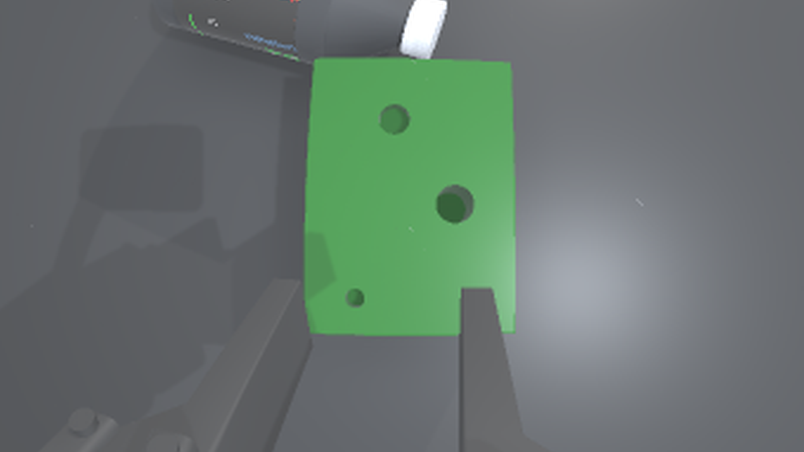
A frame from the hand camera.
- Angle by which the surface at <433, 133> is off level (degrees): 0
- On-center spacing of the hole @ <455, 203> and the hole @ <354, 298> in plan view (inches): 2
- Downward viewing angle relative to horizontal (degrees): 88
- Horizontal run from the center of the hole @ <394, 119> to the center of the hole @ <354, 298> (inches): 3
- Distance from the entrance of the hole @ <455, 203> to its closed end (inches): 1
